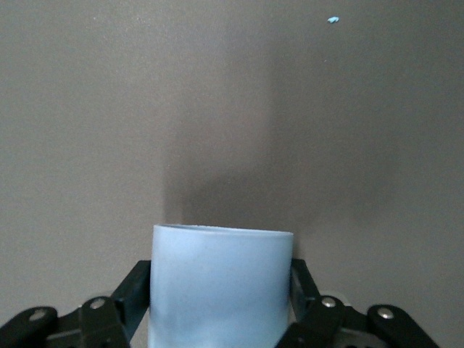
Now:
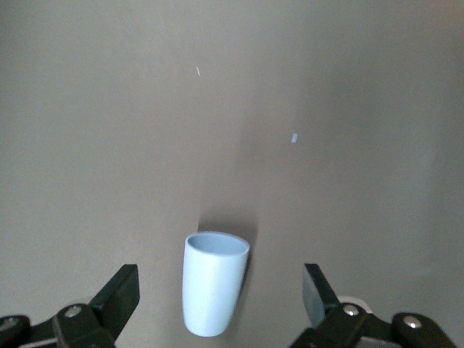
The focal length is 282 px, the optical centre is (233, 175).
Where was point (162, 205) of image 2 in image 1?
[102, 188]
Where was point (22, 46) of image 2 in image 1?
out of view
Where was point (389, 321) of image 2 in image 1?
on the gripper
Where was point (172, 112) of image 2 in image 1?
[95, 10]
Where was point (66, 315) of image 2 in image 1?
on the gripper
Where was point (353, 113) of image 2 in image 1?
out of view
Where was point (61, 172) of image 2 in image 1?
out of view
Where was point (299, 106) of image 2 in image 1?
out of view
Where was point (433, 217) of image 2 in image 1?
out of view
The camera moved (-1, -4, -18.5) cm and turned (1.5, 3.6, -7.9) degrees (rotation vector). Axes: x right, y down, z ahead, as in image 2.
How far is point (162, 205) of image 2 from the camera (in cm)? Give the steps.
Same point in image 1: (102, 188)
Lens distortion: small
Without the rotation = (102, 188) rotated by (-1.5, -3.6, 7.9) degrees = (79, 176)
Parallax in x = 79 - 162 = -83 px
Pixels from centre = 79 - 233 = -154 px
Depth = (focal length * move right - pixels from centre * move ahead) / parallax = (282 * (-1) - (-154) * (-18.5)) / (-83) = (-282 - 2849) / (-83) = -3131 / (-83) = 37.7 cm
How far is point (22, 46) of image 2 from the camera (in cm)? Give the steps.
Same point in image 1: out of view, so can't triangulate
Depth: about 36.7 cm
